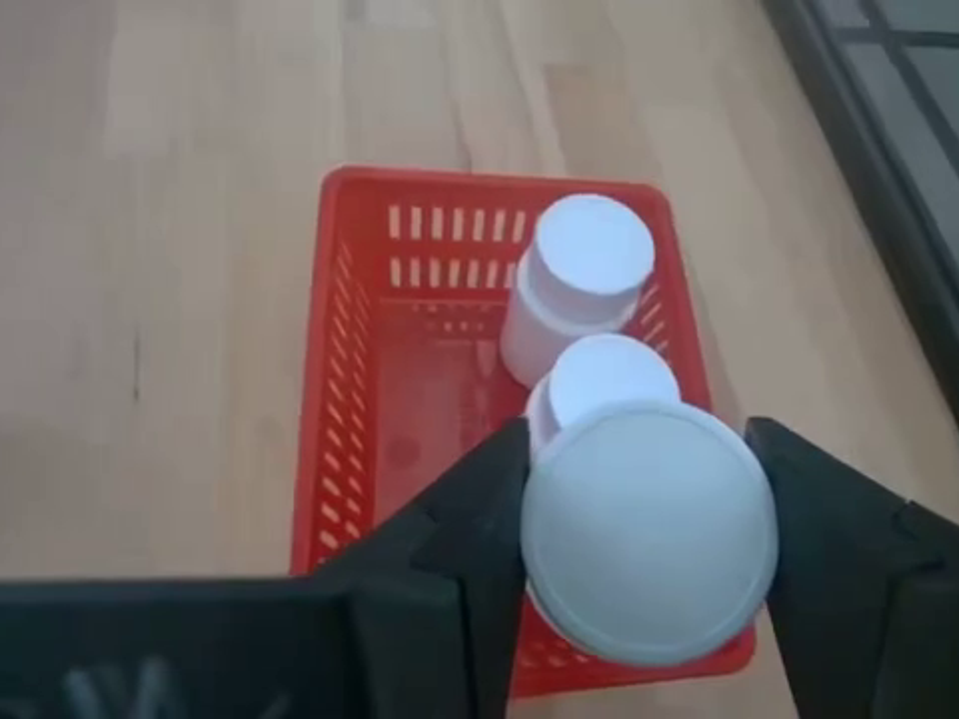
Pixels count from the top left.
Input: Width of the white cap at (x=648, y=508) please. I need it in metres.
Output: about 0.034 metres
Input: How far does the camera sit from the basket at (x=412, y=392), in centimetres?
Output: about 23.1 centimetres
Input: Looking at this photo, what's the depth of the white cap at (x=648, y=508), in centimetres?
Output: about 8.7 centimetres
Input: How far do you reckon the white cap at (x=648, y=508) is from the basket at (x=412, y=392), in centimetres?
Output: about 15.9 centimetres
